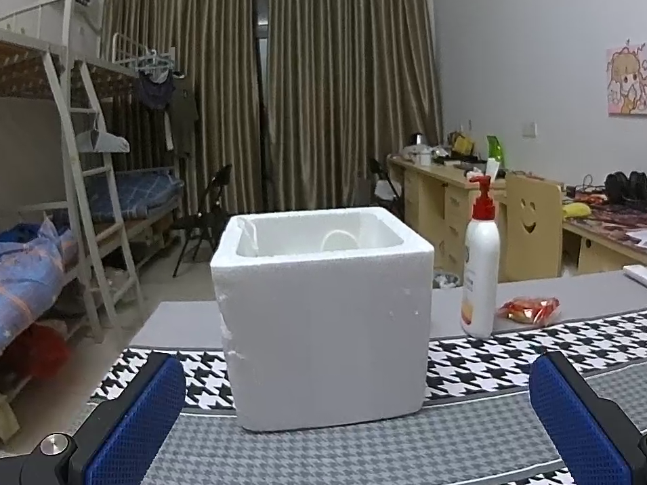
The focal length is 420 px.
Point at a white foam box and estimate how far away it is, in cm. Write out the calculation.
Position in the image: (323, 321)
Endpoints: (220, 326), (430, 310)
Span in pixels = √((430 − 220)² + (326 − 310)²) = 211 px
Real span ≈ 16.7 cm
Depth = focal length × real span ÷ span in pixels = 420 × 16.7 ÷ 211 = 33.2 cm
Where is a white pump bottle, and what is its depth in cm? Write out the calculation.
Position in the image: (480, 267)
Endpoints: (476, 337), (487, 175)
Span in pixels = √((487 − 476)² + (337 − 175)²) = 162 px
Real span ≈ 19.8 cm
Depth = focal length × real span ÷ span in pixels = 420 × 19.8 ÷ 162 = 51.3 cm
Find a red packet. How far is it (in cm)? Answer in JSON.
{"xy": [528, 309], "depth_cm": 52.3}
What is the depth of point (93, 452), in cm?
6.4
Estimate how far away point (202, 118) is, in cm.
362.5
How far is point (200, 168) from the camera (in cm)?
373.0
